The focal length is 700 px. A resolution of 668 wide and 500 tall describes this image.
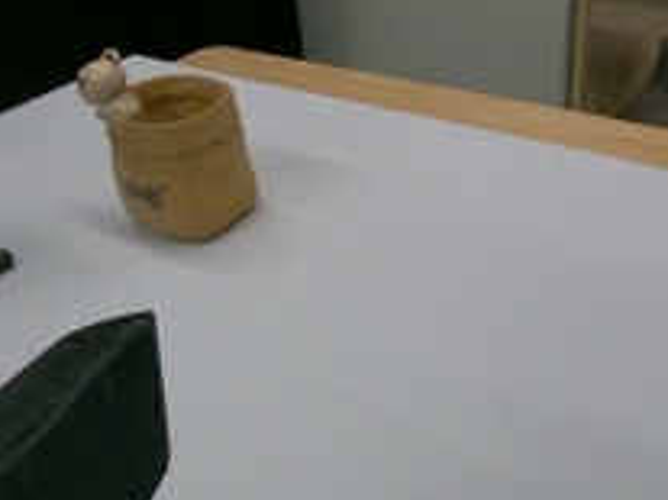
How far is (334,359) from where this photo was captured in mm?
328

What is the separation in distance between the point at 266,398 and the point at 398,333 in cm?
7.1

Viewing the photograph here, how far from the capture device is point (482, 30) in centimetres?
158.7

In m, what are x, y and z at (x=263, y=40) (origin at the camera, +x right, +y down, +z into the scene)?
(-0.159, -0.485, 1.688)

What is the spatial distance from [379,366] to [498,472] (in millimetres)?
79

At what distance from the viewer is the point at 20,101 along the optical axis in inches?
50.51

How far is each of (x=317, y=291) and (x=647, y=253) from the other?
0.176 metres

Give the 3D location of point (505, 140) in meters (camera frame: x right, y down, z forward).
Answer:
(0.120, -0.076, 0.485)

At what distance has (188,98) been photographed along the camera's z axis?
0.440 m

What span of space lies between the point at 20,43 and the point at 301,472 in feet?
3.884

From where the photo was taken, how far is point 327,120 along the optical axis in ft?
1.800

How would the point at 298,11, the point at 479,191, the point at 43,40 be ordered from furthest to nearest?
1. the point at 298,11
2. the point at 43,40
3. the point at 479,191

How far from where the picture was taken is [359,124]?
21.17 inches

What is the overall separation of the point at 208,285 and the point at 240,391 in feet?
0.291

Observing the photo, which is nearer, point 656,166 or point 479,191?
point 479,191

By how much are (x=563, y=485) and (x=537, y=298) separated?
0.113m

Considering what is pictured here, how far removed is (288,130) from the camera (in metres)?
0.543

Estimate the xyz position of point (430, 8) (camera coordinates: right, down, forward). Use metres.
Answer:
(0.224, -0.549, 1.621)

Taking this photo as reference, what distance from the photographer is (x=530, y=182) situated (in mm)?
435

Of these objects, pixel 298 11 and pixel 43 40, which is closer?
pixel 43 40

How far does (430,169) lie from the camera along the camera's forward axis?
46.5 centimetres

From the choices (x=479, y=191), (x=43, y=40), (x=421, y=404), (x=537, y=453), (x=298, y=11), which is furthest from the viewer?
(x=298, y=11)
